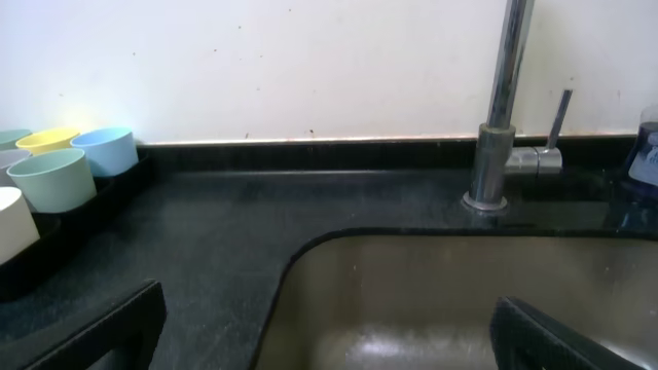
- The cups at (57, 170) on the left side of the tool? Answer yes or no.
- yes
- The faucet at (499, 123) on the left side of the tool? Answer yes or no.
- no
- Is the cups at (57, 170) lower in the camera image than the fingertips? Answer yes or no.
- No.
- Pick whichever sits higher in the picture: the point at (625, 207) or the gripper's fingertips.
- In the picture, the point at (625, 207) appears higher than the gripper's fingertips.
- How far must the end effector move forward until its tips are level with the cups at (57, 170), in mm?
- Only counting the approach direction, the cups at (57, 170) is forward of the fingertip plane by 252 millimetres.
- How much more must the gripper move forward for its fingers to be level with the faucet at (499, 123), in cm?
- In the pointing direction, the distance still to close between the jaws and the faucet at (499, 123) is 29.6 centimetres.
